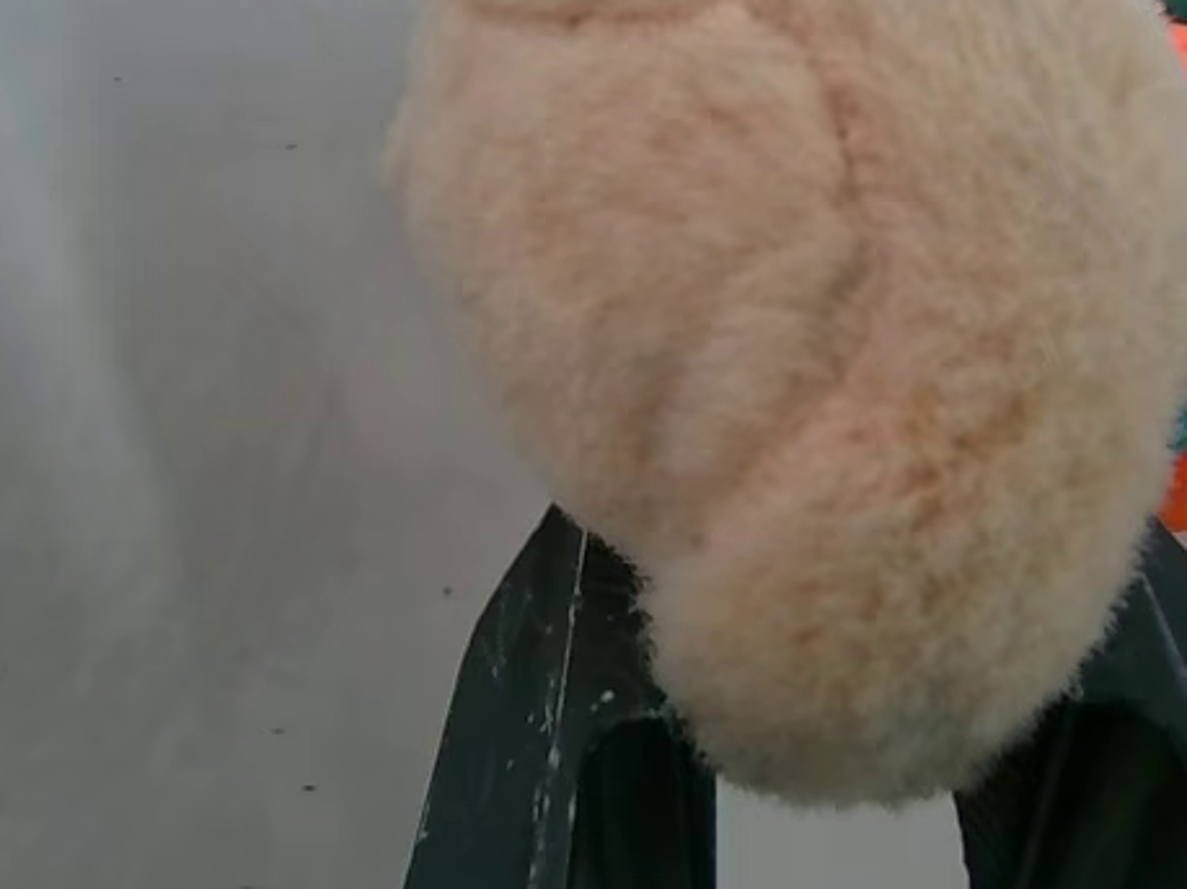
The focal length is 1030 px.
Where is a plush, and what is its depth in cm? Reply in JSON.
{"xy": [795, 133], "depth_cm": 5.7}
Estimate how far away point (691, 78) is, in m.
0.058
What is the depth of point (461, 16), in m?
0.066
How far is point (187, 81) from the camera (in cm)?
14.2
